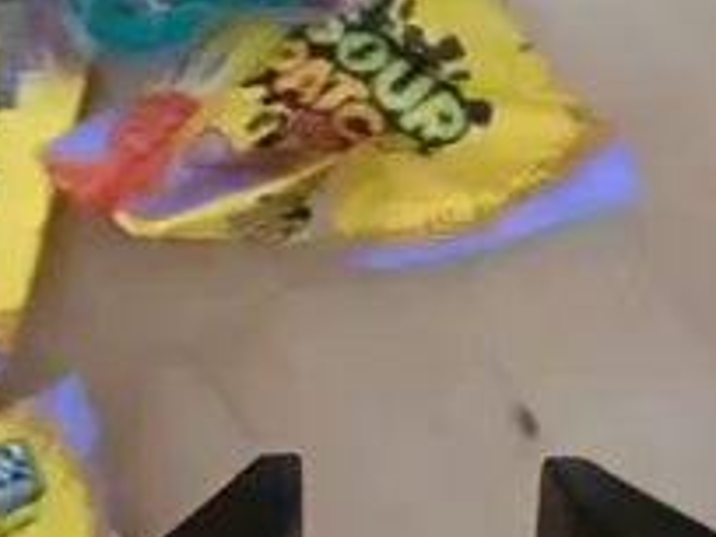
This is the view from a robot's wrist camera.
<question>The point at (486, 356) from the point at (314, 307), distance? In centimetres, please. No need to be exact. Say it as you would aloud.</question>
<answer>Three centimetres</answer>
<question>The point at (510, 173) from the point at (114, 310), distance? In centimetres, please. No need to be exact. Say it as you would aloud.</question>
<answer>Eight centimetres</answer>
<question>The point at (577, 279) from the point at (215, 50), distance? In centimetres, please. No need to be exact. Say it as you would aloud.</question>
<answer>Eight centimetres</answer>
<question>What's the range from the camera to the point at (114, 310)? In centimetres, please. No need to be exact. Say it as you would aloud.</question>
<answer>Twenty-one centimetres</answer>
